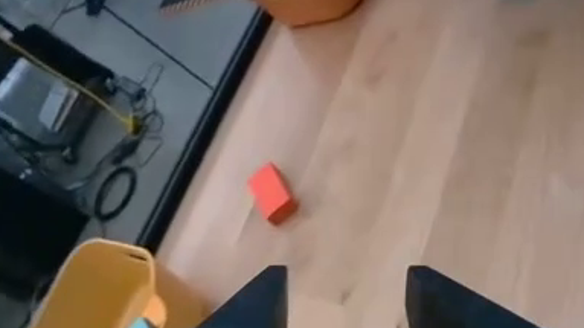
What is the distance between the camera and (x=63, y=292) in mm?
457

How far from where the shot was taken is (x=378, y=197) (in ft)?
1.30

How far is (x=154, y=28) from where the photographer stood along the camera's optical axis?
3356 millimetres

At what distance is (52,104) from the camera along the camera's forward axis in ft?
10.34

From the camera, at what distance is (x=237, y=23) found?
2672 mm

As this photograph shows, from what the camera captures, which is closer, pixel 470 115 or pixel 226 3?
pixel 470 115

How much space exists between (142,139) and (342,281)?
238.0 centimetres

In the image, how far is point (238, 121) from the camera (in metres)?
0.57

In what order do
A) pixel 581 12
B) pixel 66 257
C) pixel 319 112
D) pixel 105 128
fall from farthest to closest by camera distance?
1. pixel 105 128
2. pixel 66 257
3. pixel 319 112
4. pixel 581 12

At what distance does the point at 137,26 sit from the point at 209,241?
3.38 m

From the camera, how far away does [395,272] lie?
35.0 centimetres

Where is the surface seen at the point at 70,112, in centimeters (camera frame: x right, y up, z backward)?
(-136.0, 31.5, -308.3)

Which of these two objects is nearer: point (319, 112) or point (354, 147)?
point (354, 147)

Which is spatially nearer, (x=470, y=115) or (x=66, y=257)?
(x=470, y=115)

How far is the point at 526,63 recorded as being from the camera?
38.4cm

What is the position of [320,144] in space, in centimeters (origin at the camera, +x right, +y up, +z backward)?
(2.8, 1.8, -47.2)

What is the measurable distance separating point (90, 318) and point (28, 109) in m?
3.17

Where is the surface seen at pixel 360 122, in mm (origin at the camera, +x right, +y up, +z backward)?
(63, 37, -457)

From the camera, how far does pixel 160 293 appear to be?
380 millimetres

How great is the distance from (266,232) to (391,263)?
136mm

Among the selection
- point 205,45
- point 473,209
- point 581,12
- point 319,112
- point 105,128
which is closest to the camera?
point 473,209

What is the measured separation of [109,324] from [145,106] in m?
2.45

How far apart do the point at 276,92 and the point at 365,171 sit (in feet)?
0.61
